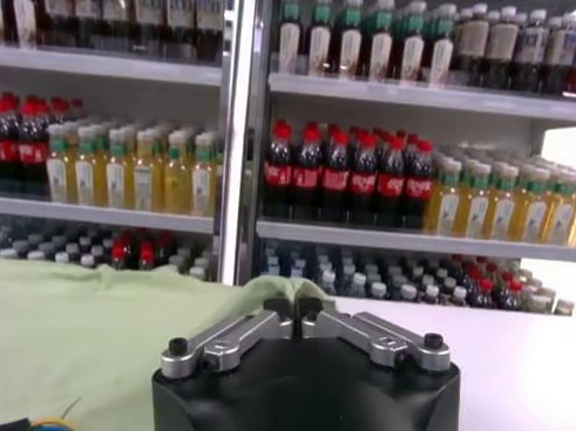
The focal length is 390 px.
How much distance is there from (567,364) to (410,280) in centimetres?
74.8

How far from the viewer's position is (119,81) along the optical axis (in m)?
1.21

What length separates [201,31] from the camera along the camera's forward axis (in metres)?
0.93

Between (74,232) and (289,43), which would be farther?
(74,232)

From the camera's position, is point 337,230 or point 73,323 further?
point 337,230

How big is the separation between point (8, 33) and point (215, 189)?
0.62 metres

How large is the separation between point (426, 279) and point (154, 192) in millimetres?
768

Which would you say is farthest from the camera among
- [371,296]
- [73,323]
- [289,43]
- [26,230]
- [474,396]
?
[26,230]

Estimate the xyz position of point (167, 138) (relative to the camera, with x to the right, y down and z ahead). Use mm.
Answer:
(-320, -203, 1026)

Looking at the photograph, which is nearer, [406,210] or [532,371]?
[532,371]

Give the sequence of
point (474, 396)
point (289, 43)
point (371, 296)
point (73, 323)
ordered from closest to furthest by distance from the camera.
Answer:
point (474, 396) → point (73, 323) → point (289, 43) → point (371, 296)

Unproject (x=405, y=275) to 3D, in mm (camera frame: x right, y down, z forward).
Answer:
(343, 177, 1140)

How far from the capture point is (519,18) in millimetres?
936

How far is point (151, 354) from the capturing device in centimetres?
31.8

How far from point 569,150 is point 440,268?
0.64 meters

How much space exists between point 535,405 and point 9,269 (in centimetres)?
53.6

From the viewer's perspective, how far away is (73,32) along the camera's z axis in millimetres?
931

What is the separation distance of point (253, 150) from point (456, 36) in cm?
57.0

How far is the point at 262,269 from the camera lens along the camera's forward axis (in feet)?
3.69

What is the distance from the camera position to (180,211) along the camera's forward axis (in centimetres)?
99.1

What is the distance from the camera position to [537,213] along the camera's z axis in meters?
0.98

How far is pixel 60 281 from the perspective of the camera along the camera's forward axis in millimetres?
419

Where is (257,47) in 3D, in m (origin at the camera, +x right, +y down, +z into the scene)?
(-0.065, -0.354, 0.821)
